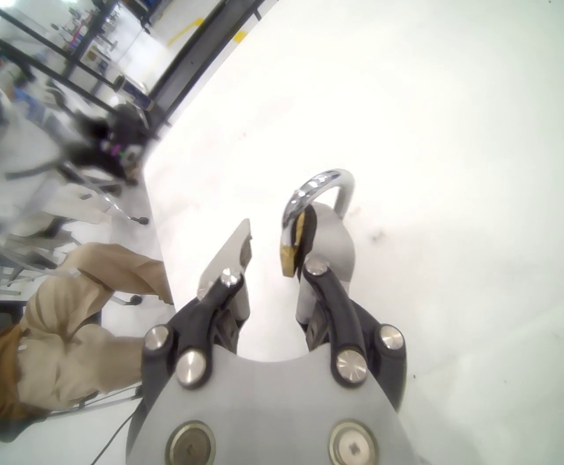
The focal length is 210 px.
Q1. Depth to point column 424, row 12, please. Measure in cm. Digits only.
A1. 16.2

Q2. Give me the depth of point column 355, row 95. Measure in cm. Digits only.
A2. 17.7

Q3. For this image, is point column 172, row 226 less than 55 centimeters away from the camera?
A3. Yes

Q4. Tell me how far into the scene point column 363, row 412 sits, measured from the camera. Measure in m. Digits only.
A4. 0.049

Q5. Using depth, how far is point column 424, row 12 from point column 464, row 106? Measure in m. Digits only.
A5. 0.108

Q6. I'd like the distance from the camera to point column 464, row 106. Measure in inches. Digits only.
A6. 5.1

